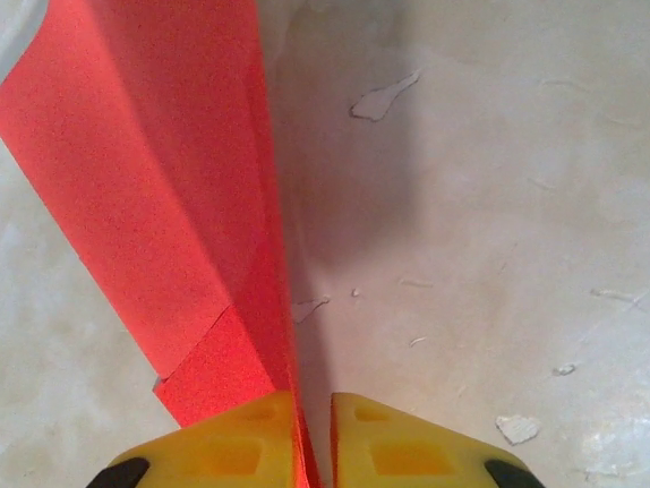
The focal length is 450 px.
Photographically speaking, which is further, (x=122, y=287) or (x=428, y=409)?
(x=122, y=287)

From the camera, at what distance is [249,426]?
74mm

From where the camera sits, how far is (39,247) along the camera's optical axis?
132 millimetres

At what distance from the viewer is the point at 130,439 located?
4.88 inches

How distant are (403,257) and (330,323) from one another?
0.077 ft

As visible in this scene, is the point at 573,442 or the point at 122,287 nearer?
the point at 573,442

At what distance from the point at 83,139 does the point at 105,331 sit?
0.06 meters

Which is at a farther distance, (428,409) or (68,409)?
(68,409)

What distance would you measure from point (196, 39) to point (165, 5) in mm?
14

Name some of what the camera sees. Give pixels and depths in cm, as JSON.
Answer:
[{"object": "paper plane", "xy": [127, 180], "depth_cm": 11.9}]

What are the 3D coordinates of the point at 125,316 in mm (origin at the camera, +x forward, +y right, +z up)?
(123, -56, -20)

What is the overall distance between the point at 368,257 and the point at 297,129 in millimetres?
35

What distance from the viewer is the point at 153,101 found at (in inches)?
4.59

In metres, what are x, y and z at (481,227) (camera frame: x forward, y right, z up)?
(0.097, 0.034, 0.004)

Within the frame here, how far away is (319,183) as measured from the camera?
107 mm

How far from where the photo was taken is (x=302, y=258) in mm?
108

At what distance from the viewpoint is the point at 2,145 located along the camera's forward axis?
13.5cm

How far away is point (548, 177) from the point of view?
0.306 ft
